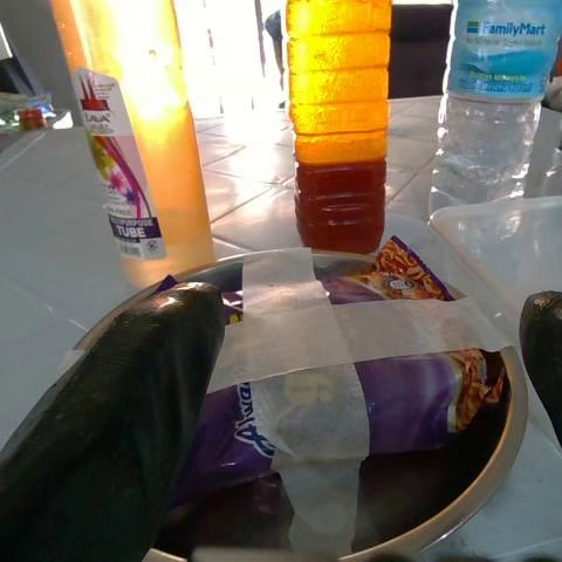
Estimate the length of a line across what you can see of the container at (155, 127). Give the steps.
Actual span ≈ 4.9 cm
Edge pixels: (91, 145), (191, 118)
Span in the image = √((191 - 91)² + (145 - 118)²) = 104 px
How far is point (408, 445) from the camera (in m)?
0.15
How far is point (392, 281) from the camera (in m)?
0.21
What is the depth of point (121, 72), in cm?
20.9
